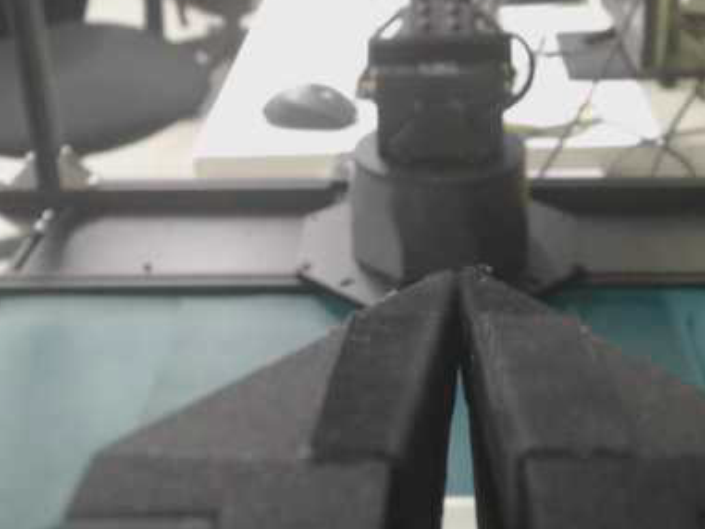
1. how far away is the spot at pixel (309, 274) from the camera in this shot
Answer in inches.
About 34 in
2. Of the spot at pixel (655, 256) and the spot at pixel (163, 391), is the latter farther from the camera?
Nope
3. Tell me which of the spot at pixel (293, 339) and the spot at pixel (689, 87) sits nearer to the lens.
The spot at pixel (293, 339)
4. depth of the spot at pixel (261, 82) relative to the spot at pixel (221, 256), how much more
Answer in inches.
About 31 in
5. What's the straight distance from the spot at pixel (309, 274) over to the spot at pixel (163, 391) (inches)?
About 6 in
